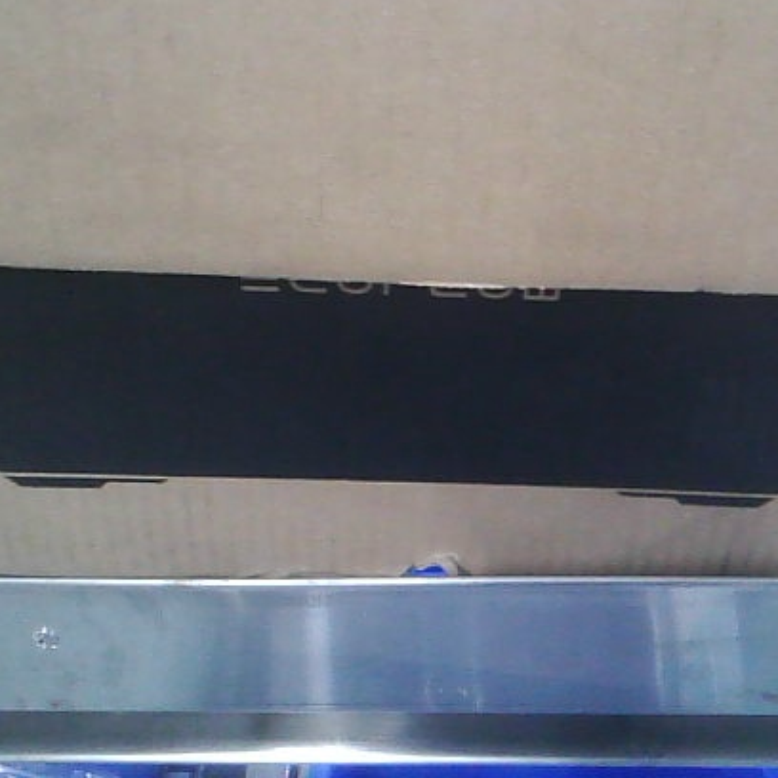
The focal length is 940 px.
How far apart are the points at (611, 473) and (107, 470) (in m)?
0.148
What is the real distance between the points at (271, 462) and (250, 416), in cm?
1.8
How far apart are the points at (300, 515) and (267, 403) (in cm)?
4.2
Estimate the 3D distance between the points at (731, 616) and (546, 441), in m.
0.092
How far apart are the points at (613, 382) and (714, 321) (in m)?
0.032
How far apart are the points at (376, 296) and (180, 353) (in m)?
0.056
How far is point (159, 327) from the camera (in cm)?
24.9
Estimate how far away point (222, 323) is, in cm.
25.0
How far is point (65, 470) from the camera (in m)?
0.275
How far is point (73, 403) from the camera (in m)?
0.262
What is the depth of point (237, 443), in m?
0.270
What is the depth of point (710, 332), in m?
0.253
